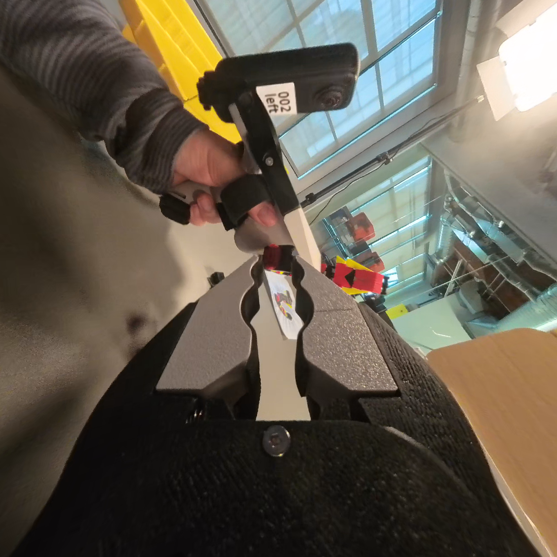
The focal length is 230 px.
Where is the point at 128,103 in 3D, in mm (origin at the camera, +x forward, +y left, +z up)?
(159, 102, 119)

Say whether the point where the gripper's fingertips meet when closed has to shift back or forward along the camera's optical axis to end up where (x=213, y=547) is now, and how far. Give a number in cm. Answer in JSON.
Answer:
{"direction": "back", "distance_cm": 11.6}

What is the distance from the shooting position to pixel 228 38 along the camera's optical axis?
2.15 metres

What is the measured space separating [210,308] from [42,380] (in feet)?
0.27

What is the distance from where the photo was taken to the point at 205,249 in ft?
0.89

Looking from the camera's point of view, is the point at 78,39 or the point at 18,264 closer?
the point at 18,264

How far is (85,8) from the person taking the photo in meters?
0.15

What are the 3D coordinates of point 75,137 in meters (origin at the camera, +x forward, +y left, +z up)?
(0.183, 0.159, 0.111)

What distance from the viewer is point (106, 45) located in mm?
153

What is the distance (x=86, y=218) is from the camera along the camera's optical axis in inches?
6.20

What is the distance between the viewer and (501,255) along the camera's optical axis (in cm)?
358.2

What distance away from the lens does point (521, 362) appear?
39.1 cm

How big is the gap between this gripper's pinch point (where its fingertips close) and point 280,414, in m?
0.18

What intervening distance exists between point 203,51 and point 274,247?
498 millimetres

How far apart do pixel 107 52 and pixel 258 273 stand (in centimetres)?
17.9

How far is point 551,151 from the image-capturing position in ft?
7.78

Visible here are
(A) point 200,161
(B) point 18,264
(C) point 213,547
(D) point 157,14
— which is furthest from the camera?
(D) point 157,14

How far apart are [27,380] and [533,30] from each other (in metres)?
1.21

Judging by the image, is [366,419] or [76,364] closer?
[366,419]

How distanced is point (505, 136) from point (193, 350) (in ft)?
13.20

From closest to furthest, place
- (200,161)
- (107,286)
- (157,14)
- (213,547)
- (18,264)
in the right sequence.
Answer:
(213,547)
(18,264)
(107,286)
(200,161)
(157,14)

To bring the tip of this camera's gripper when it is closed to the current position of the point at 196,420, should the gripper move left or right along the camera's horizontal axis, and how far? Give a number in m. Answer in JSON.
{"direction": "left", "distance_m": 0.021}

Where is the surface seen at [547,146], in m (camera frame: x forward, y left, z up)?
(2.406, -2.767, 1.357)

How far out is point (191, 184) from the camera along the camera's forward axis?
0.644 ft

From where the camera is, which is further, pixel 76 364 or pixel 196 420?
pixel 76 364

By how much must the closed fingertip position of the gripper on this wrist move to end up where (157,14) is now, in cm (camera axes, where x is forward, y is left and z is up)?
(19.8, 18.1, 38.3)

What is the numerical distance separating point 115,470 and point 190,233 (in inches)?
9.40
